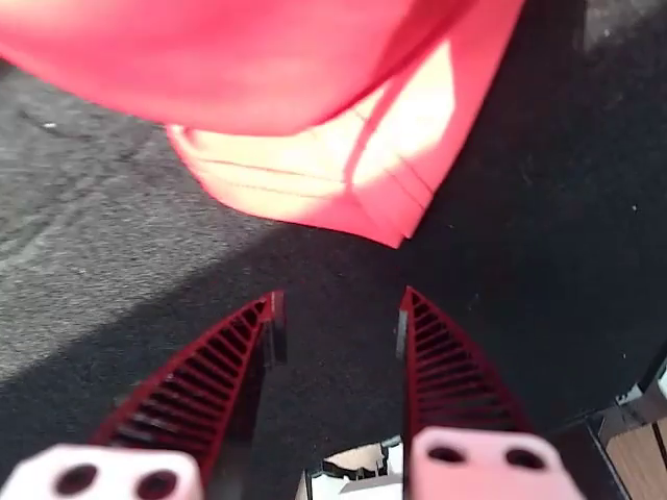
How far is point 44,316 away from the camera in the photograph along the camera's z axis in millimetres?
192

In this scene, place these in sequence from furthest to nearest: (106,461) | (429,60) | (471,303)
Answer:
(471,303) → (429,60) → (106,461)

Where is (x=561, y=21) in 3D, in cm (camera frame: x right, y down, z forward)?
(7.2, -6.6, 14.3)

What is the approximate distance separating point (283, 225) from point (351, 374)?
88 mm

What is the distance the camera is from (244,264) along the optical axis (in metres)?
0.187

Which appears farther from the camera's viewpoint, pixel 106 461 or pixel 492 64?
pixel 492 64

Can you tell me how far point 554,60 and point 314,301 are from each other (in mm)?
123

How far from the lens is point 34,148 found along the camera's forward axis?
0.510 feet

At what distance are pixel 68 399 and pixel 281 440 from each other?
4.15 inches

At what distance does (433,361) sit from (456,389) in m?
0.010

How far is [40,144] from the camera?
0.509 feet

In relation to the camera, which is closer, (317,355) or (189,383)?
(189,383)

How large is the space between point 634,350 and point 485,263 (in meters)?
0.099

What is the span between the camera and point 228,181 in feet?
0.539

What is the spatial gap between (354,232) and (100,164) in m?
0.092

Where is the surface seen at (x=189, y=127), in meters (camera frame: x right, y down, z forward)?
(-0.043, -0.037, 0.154)

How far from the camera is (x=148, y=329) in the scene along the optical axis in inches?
7.91

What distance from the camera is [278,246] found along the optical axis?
0.183 meters

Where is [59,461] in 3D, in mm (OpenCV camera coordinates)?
(-41, 34, 73)

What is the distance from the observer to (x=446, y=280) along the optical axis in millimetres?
197

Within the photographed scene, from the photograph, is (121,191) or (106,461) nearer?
(106,461)

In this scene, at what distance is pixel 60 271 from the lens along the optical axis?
0.596 ft

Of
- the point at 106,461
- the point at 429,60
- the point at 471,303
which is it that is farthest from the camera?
the point at 471,303
